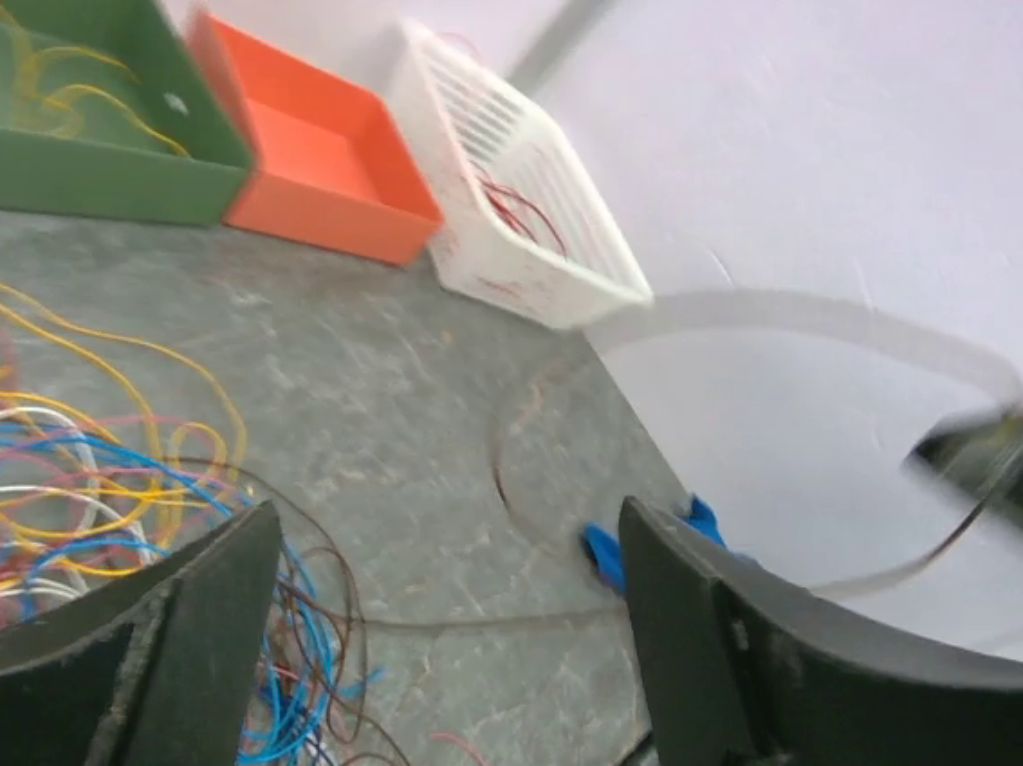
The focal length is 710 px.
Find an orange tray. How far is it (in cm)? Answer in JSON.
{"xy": [278, 100], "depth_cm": 66.0}
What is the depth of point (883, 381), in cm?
71.1
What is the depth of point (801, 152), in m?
0.74
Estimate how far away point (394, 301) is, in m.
0.63
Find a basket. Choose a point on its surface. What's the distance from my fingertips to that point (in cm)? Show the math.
Where the fingertips would meet: at (447, 520), depth ≈ 14.9 cm
Basket: at (475, 132), depth ≈ 88.8 cm
Ahead = object depth - fingertip depth = 88.8 - 14.9 = 73.9 cm
Right of the fingertips ≈ 2.7 cm
Down from the fingertips ≈ -39.6 cm
Total distance = √(ahead² + right² + down²) = √(73.9² + 2.7² + (-39.6)²) = 83.9 cm
